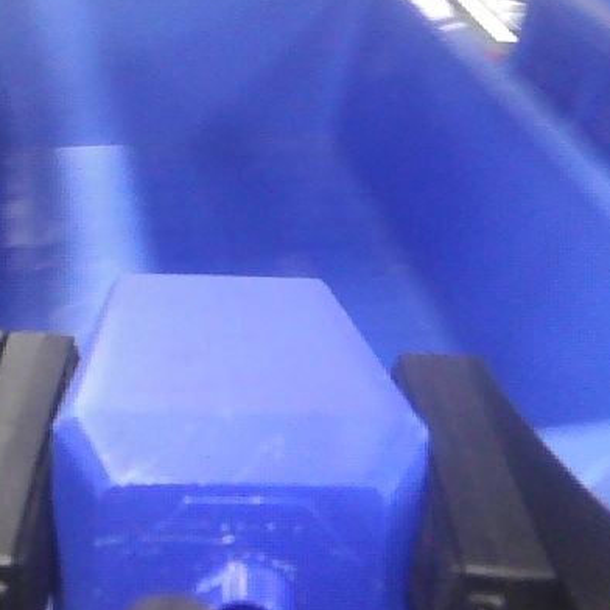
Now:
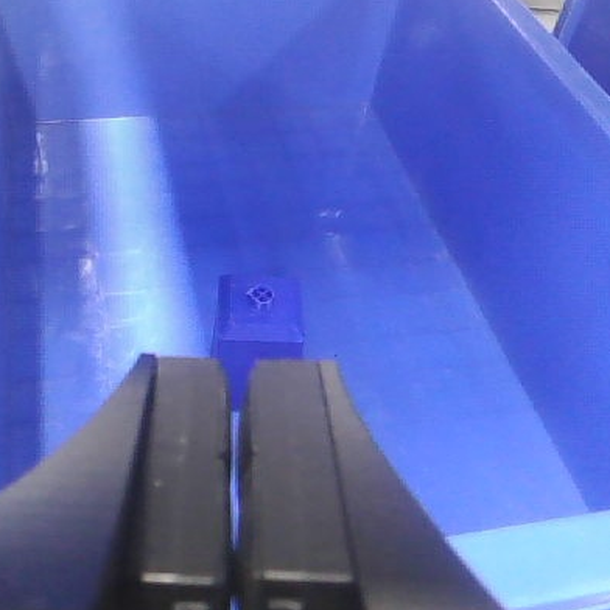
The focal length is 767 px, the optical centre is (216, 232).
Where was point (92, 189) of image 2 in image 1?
[67, 207]
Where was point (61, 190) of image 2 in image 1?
[37, 209]
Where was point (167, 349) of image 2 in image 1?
[138, 352]
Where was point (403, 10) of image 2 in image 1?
[361, 47]
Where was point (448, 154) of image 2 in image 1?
[403, 176]
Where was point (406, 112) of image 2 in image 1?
[365, 141]
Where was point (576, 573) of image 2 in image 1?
hidden
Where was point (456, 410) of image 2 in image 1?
hidden
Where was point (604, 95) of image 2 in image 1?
[539, 110]
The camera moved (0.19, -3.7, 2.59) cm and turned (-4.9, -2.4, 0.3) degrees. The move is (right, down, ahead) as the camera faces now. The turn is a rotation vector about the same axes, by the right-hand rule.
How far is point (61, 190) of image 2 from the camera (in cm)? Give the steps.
Same point in image 1: (37, 209)
Lens distortion: small
Corrected for the turn = (37, 209) rotated by (4.9, 2.4, -0.3) degrees = (69, 144)
Disparity in y = 144 - 190 = -46 px
Pixels from centre = 144 - 232 = -88 px
Depth = (focal length * move down - pixels from centre * move ahead) / disparity = (767 * (-3.7) - (-88) * 2.59) / (-46) = (-2837.9 - (-227.92)) / (-46) = -2609.98 / (-46) = 56.7 cm
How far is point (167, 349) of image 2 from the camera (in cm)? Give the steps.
Same point in image 1: (138, 352)
Lens distortion: small
Corrected for the turn = (138, 352) rotated by (4.9, 2.4, -0.3) degrees = (171, 286)
Disparity in y = 286 - 349 = -63 px
Pixels from centre = 286 - 232 = 54 px
Depth = (focal length * move down - pixels from centre * move ahead) / disparity = (767 * (-3.7) - 54 * 2.59) / (-63) = (-2837.9 - 139.86) / (-63) = -2977.76 / (-63) = 47.3 cm
